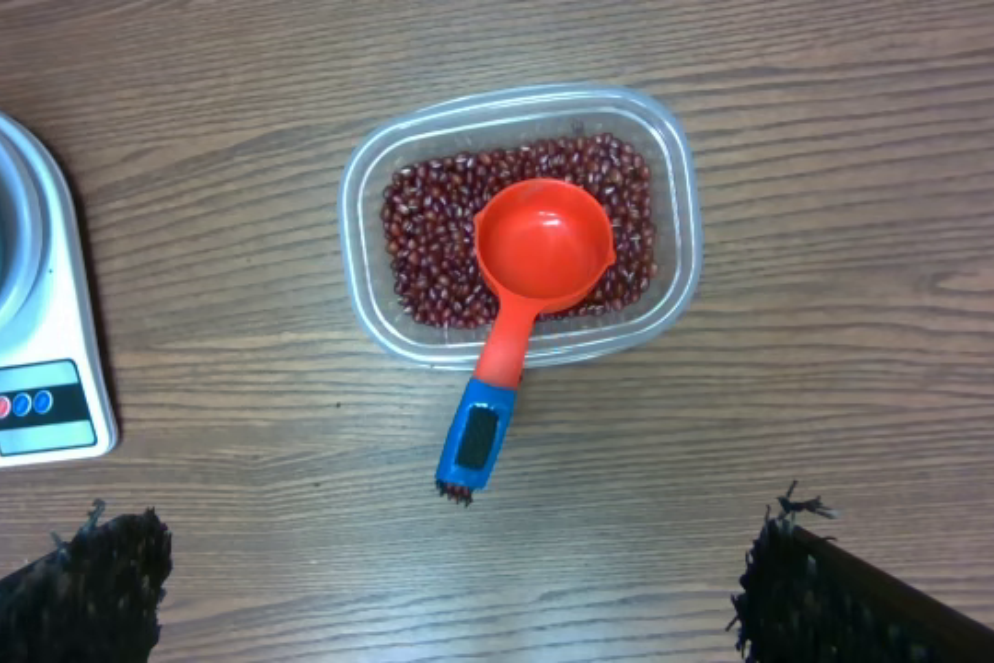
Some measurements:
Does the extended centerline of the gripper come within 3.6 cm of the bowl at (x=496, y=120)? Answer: No
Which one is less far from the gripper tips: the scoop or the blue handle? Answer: The blue handle
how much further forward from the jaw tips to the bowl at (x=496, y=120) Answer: 21.1 cm
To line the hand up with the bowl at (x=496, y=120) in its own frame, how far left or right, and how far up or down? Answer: Right 1.3 cm; up 4.5 cm
